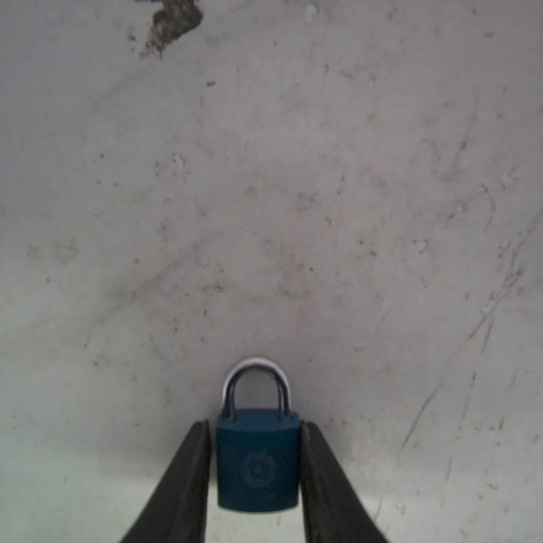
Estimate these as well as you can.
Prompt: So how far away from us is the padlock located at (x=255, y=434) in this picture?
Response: 8.6 centimeters

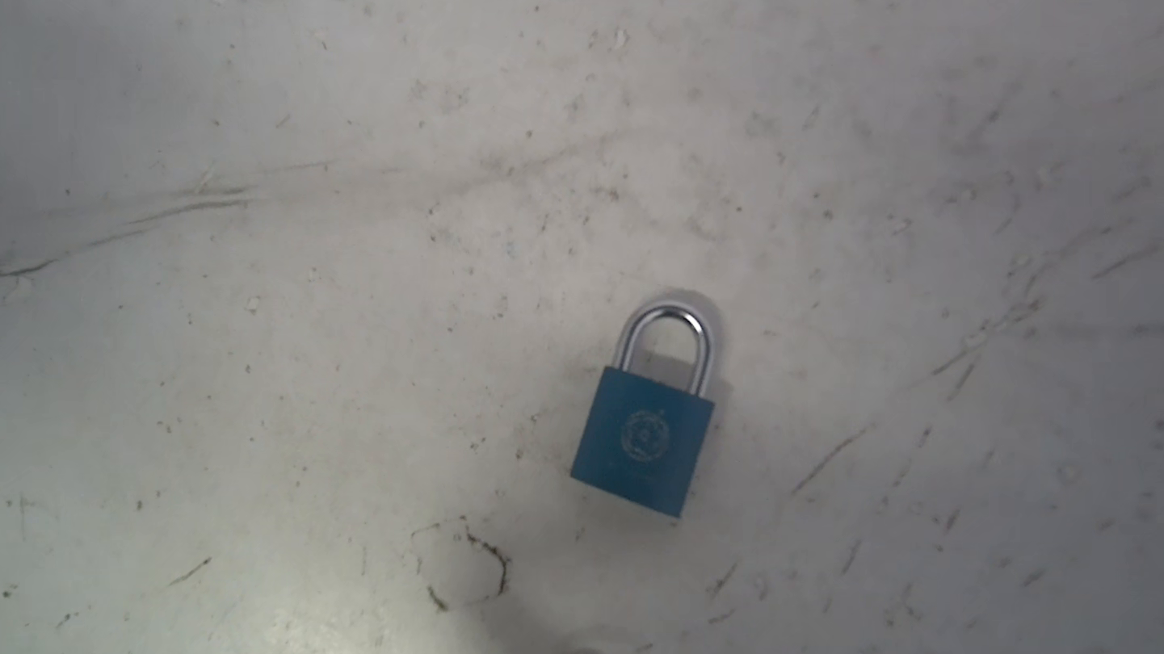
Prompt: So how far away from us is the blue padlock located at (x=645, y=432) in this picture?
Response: 11.4 centimeters

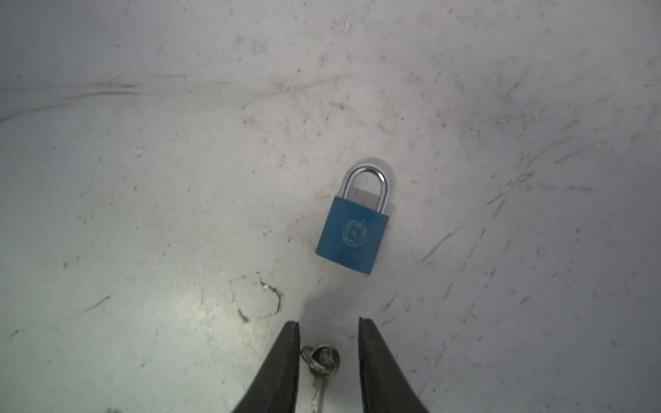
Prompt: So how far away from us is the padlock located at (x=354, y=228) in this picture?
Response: 9.4 centimeters

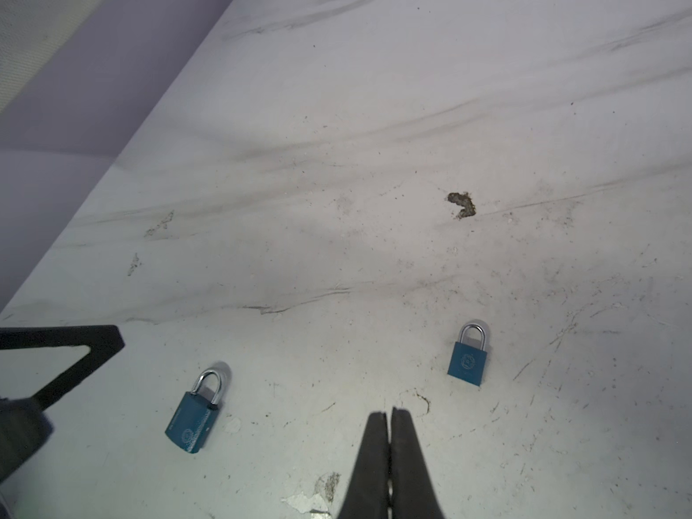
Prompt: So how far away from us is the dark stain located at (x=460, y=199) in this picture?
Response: 28.4 centimeters

